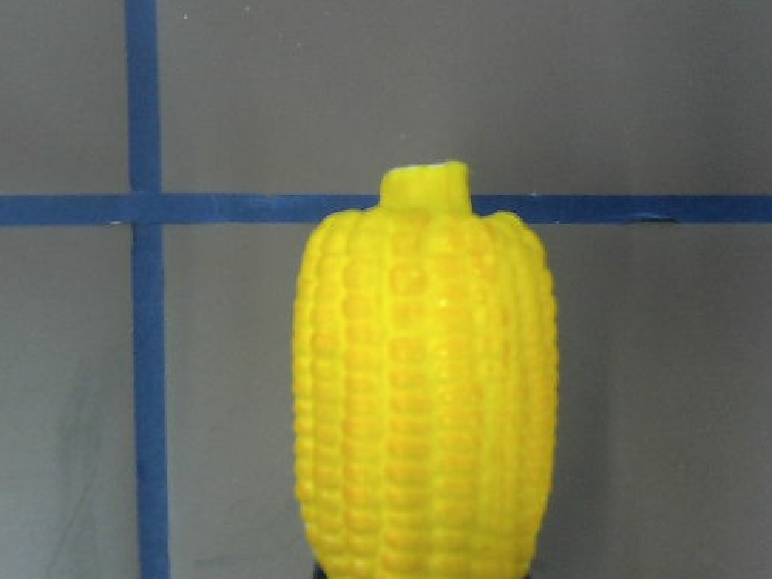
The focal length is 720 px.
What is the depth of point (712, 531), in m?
0.257
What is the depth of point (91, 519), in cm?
23.7
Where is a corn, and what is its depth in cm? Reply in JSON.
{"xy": [425, 323], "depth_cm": 12.1}
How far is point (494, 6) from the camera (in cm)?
24.0
